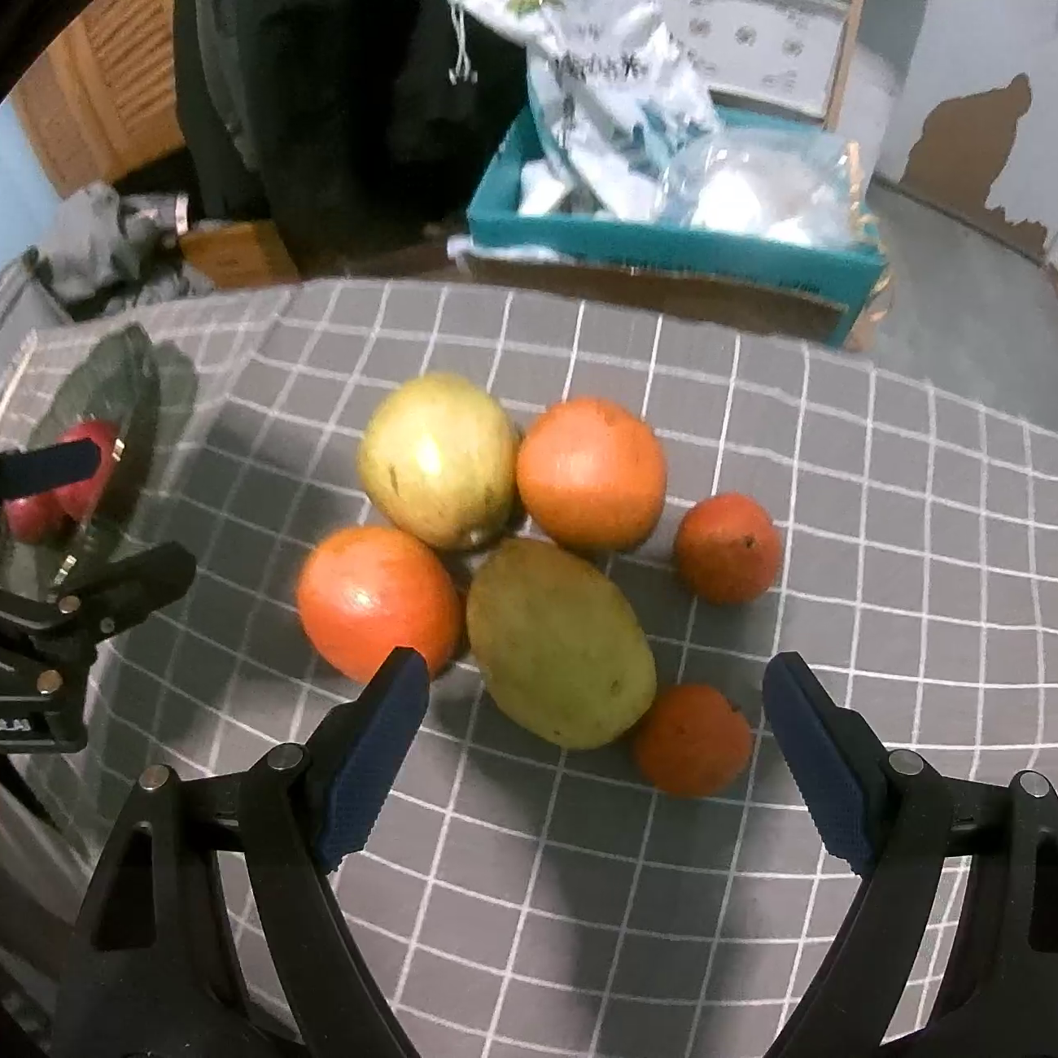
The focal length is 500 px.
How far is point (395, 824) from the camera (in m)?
0.175
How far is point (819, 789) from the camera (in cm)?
7.6
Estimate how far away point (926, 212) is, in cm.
99.4
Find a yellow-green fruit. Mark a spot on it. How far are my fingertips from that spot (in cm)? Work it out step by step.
Where the fingertips would meet: pixel (597, 665), depth ≈ 12.9 cm
Yellow-green fruit: pixel (557, 640), depth ≈ 15.3 cm
Forward = object depth − fingertip depth = 15.3 − 12.9 = 2.4 cm
Right of the fingertips ≈ -1.2 cm
Down from the fingertips ≈ -0.1 cm
Distance = √(forward² + right² + down²) = √(2.4² + (-1.2)² + (-0.1)²) = 2.7 cm
